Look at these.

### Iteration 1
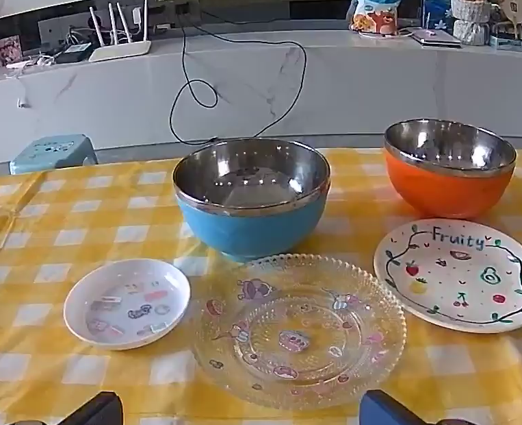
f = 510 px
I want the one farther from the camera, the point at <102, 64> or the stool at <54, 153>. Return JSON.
{"answer": "point at <102, 64>"}


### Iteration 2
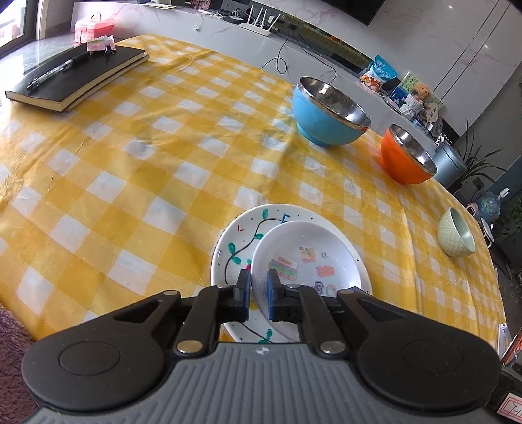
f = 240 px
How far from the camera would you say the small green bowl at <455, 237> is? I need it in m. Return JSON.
{"answer_m": 0.31}

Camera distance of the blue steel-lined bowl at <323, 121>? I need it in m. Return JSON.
{"answer_m": 0.30}

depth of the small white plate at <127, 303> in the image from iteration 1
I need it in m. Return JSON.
{"answer_m": 0.38}

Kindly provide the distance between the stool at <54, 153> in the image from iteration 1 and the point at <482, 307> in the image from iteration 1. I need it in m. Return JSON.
{"answer_m": 1.21}

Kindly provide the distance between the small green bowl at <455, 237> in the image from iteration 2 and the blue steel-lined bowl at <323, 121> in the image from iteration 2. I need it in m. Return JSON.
{"answer_m": 0.29}

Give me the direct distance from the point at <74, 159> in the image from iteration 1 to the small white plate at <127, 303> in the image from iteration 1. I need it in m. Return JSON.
{"answer_m": 1.01}

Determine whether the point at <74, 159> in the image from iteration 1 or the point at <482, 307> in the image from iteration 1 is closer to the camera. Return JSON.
{"answer": "point at <482, 307> in the image from iteration 1"}

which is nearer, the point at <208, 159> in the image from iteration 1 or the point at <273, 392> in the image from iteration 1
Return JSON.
{"answer": "point at <273, 392> in the image from iteration 1"}

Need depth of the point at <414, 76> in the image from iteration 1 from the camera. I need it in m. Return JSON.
{"answer_m": 1.55}

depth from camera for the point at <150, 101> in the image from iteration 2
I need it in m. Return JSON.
{"answer_m": 0.26}

